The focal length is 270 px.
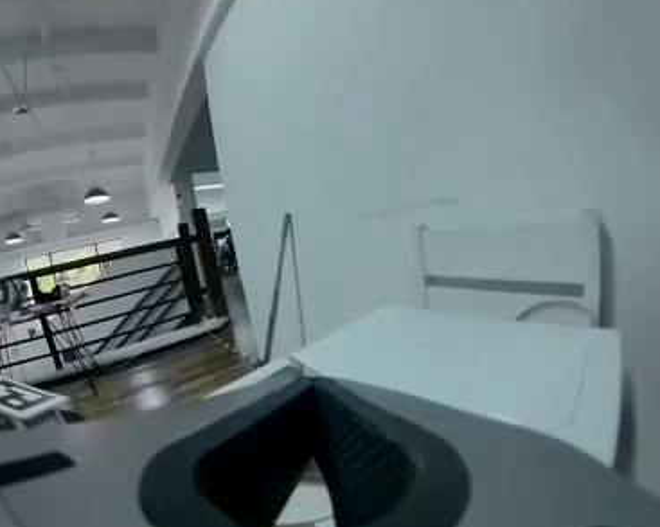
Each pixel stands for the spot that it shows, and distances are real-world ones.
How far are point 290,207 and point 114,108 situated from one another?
4744 mm

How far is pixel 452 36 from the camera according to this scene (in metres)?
0.402

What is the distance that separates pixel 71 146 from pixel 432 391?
255.91 inches

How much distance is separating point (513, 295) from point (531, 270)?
56 mm

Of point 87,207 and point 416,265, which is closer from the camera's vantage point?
point 416,265

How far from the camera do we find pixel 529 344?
324mm

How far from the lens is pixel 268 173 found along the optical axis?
1.065 metres

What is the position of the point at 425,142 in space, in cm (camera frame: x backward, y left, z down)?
(-52.5, -20.3, -25.1)

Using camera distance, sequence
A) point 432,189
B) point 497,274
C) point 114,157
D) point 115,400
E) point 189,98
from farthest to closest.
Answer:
point 114,157 > point 189,98 > point 115,400 > point 432,189 > point 497,274

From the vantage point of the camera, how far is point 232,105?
119.5cm

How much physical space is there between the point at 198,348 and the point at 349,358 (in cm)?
229.0

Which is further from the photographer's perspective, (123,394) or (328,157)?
(123,394)

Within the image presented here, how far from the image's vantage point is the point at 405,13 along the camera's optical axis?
449mm

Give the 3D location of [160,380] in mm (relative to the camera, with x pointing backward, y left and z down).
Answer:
(-1785, 1264, 908)

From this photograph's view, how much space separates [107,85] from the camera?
290.9 cm

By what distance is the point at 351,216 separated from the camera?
75.6 centimetres

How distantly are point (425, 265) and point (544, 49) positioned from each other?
0.465 meters

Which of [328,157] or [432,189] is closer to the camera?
[432,189]

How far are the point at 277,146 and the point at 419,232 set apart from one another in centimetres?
66.5

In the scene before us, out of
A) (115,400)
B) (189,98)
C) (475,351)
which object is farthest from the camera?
(189,98)

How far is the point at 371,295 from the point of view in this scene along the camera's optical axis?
0.770 m

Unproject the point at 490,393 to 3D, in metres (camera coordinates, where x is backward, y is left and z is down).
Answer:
(-0.266, -0.176, 0.144)

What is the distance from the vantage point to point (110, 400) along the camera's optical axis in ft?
5.225
